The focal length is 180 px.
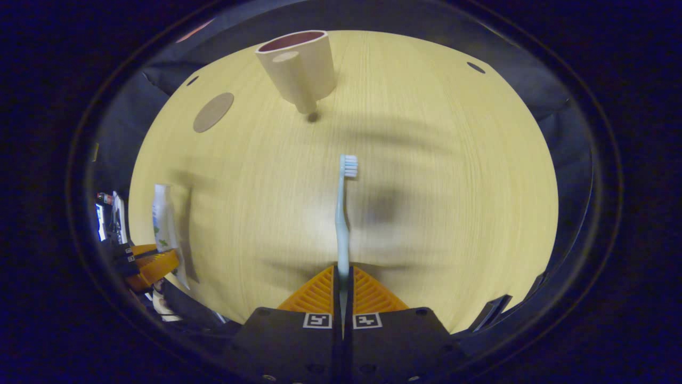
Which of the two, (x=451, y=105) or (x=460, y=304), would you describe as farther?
(x=451, y=105)

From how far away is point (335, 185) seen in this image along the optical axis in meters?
0.170

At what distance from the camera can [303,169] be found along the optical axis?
17.6cm

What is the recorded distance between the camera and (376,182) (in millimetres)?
169

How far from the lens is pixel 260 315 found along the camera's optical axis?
0.063 meters

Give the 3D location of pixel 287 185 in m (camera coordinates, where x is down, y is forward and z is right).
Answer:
(-0.012, 0.174, -0.056)

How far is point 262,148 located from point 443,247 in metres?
0.242

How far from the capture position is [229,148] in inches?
7.42

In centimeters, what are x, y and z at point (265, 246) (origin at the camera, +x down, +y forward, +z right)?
(6.2, 16.5, -8.2)

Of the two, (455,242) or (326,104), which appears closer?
(455,242)

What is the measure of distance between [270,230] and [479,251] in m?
0.245

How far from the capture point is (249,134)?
18.9cm

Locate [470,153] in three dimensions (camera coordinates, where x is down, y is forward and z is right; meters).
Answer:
(-0.062, 0.168, 0.165)

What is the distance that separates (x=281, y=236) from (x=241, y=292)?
110mm

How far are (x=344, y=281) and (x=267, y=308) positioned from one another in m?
0.079

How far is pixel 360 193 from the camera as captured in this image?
16.8 cm

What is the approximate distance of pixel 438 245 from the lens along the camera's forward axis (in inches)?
6.03

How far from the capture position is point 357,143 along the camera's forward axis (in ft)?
0.583

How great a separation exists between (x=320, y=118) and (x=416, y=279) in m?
0.233

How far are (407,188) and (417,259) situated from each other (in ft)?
0.276
